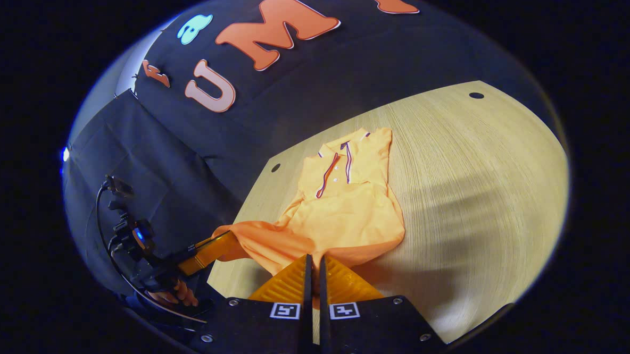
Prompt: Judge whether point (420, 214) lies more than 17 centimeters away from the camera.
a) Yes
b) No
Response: a

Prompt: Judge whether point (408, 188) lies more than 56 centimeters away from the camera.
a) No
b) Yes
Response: a

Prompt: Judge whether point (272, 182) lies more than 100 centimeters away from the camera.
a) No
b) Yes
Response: a

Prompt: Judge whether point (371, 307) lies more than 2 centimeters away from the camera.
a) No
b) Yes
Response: b

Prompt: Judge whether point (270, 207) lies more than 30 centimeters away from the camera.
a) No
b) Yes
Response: b

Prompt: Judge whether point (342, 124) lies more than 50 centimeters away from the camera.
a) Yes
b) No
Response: a

